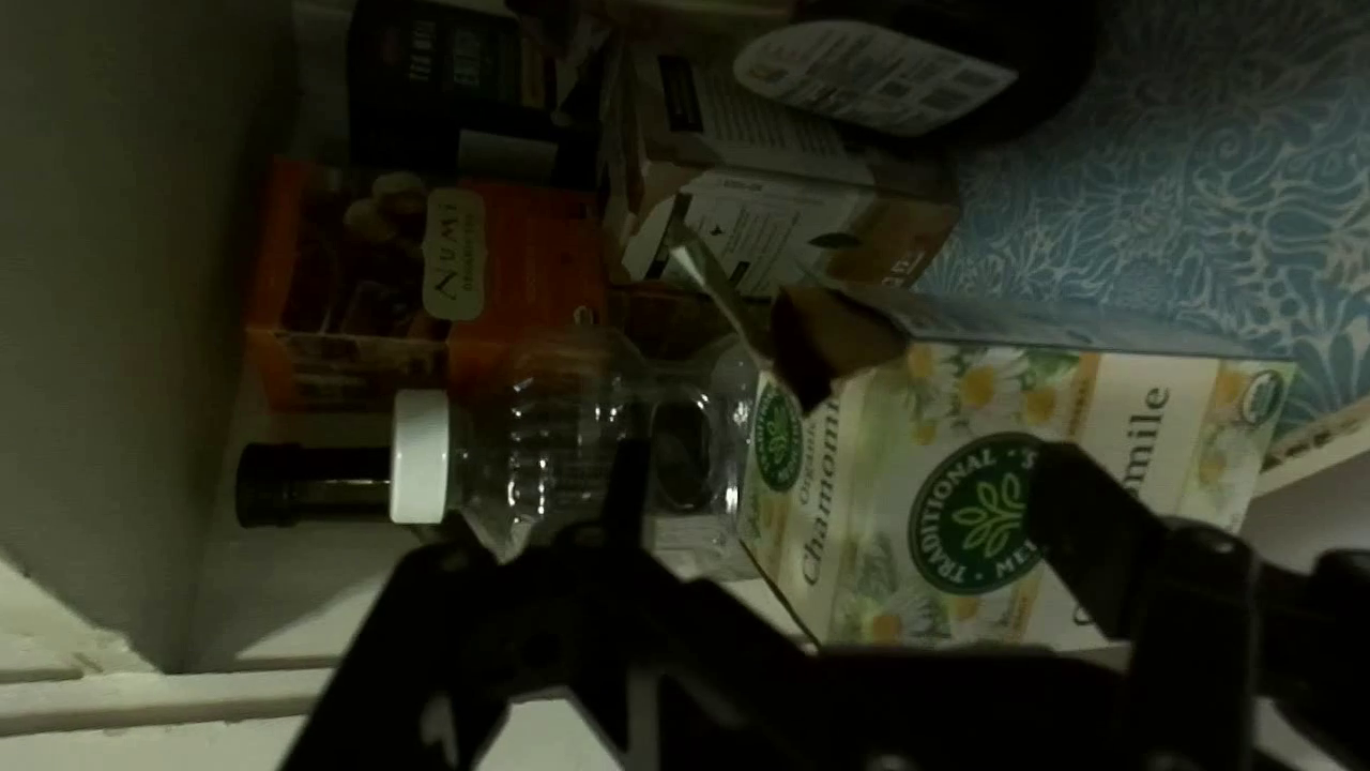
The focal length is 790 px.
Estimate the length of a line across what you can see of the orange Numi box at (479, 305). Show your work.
Real size: about 12.7 cm
Edge pixels: (254, 282), (602, 318)
Size in pixels = sqrt((602 - 254)^2 + (318 - 282)^2) = 350 px
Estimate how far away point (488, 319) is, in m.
0.303
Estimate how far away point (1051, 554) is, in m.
0.152
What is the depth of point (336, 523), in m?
0.316
